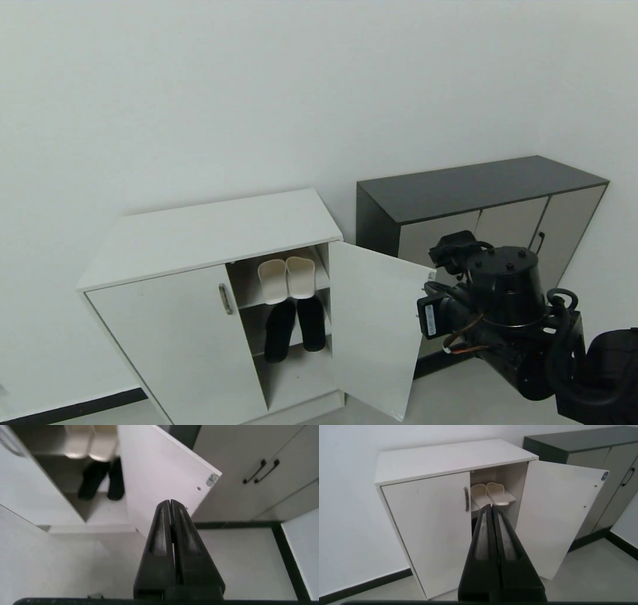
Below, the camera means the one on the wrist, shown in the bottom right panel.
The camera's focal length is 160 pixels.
> Tell me how far into the scene the white slippers at column 493, row 494 sits, measured from the camera. In mm, please.
754 mm
> How much more distant from the viewpoint is pixel column 564, row 566 than pixel column 409, row 498 in mm?
749 mm
> Distance of pixel column 406, row 590 from the lens in mm?
1007 mm
> Now find how far pixel column 409, row 498 is from the white slippers at column 493, row 494. In mm, please.
395 mm
> From where the camera stands, is pixel column 337, row 463 or pixel column 394, row 570 closer?
Pixel column 337, row 463
